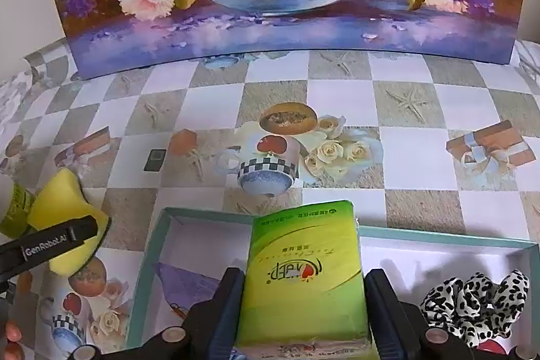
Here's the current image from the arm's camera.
Does the green packet have a width larger than 20mm?
A) Yes
B) No
A
Is the sponge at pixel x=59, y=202 to the right of the black-and-white spotted scrunchie or to the left of it, in the image?
A) right
B) left
B
Toward which side of the frame must the sponge be moved to get to the green packet? Choose left or right.
A) right
B) left
A
The black-and-white spotted scrunchie is where the green packet needs to go. Does it have to move closer to the camera or farther from the camera?
A) farther
B) closer
A
camera-relative depth of the green packet versus the sponge: farther or closer?
A) closer
B) farther
A
relative to the sponge, is the black-and-white spotted scrunchie down or up in the photo
A) up
B) down
B
Which direction on screen, down or up, brings the green packet to the sponge?
A) down
B) up
B
